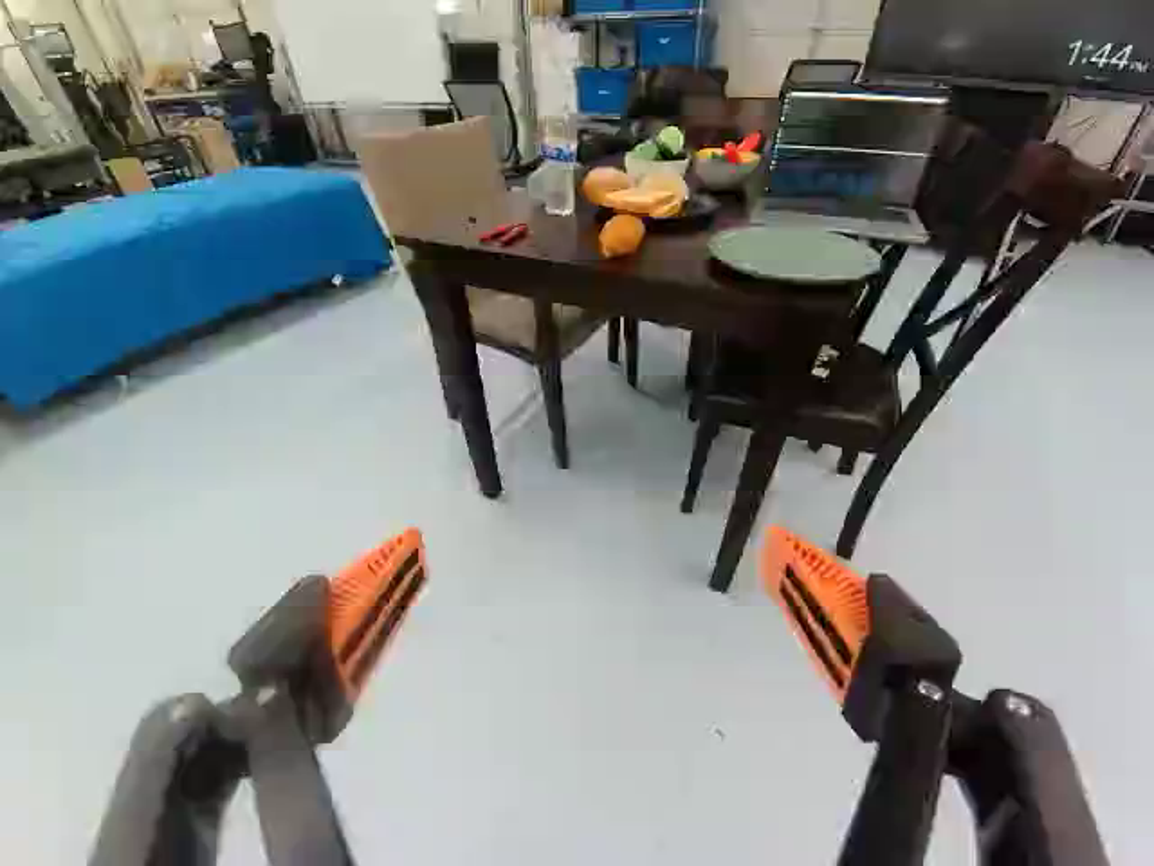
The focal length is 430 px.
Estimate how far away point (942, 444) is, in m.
1.324
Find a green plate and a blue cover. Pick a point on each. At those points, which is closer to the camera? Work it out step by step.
Green plate: at (794, 253), depth ≈ 66.6 cm
Blue cover: at (179, 271), depth ≈ 166.1 cm
Comparison: 66.6 < 166.1
Closer: green plate
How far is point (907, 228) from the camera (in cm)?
75.1
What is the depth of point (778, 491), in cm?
121.3
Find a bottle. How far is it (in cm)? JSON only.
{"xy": [559, 168], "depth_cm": 82.1}
